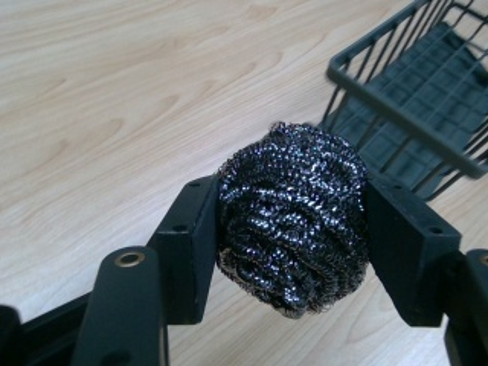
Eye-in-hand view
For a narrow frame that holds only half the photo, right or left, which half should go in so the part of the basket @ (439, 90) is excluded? left
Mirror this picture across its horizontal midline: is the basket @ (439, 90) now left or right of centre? right
